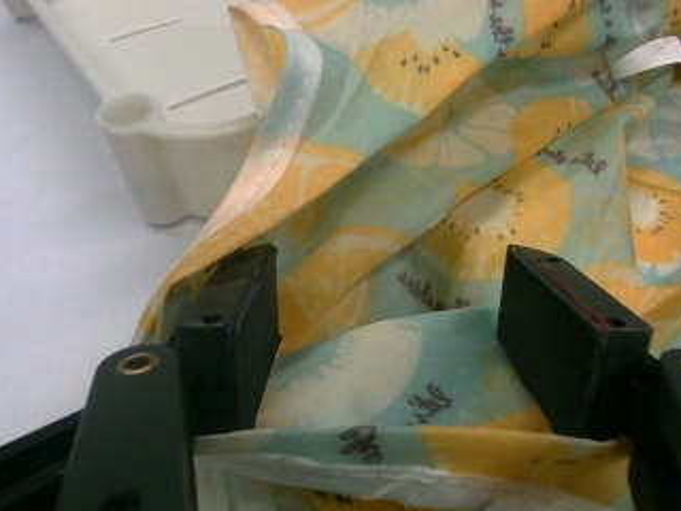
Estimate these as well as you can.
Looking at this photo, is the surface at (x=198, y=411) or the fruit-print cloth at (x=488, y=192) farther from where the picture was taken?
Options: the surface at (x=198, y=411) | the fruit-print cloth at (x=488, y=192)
the fruit-print cloth at (x=488, y=192)

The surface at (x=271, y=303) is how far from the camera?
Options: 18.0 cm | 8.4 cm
8.4 cm

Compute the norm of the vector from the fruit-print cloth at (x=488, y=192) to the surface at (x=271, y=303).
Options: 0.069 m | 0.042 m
0.069 m

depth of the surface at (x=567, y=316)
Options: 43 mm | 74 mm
74 mm

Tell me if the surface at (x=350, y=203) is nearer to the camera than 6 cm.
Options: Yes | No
No

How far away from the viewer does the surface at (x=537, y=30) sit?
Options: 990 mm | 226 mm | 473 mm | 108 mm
108 mm

